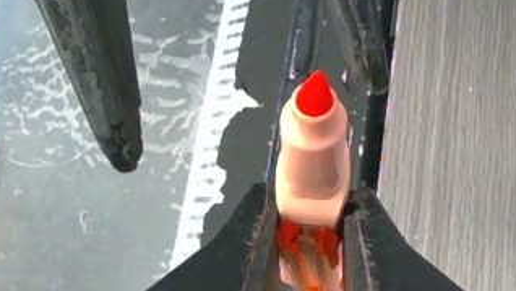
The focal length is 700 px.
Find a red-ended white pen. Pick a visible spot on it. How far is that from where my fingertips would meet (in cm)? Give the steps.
Where the fingertips would meet: pixel (308, 203), depth ~ 14.9 cm
Red-ended white pen: pixel (313, 124), depth ~ 10.6 cm
Forward = object depth - fingertip depth = 10.6 - 14.9 = -4.3 cm
Right of the fingertips ~ 0.2 cm
Down from the fingertips ~ -1.7 cm
Straight-line distance = sqrt(forward**2 + right**2 + down**2) = sqrt((-4.3)**2 + 0.2**2 + (-1.7)**2) = 4.6 cm
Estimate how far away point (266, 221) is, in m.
0.119
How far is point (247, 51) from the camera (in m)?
0.443
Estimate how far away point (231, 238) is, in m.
0.111
